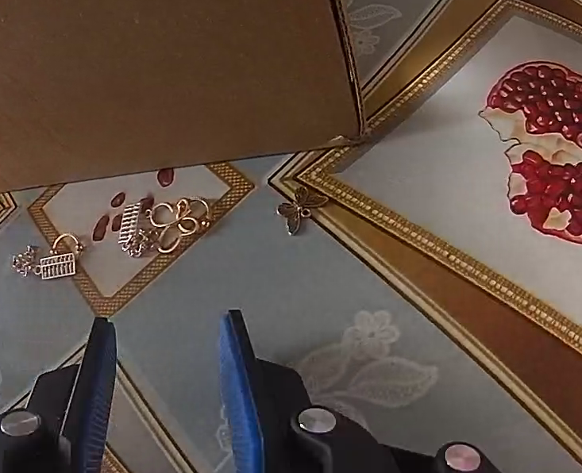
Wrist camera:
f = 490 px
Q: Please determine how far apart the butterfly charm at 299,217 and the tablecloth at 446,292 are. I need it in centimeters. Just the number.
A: 5.0
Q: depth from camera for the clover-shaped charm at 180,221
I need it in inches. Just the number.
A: 6.2
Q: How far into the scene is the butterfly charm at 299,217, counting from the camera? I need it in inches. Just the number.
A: 5.9
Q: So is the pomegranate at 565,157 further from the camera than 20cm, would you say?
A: No.
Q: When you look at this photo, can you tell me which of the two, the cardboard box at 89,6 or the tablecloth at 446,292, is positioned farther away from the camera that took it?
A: tablecloth
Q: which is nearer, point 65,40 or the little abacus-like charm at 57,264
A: point 65,40
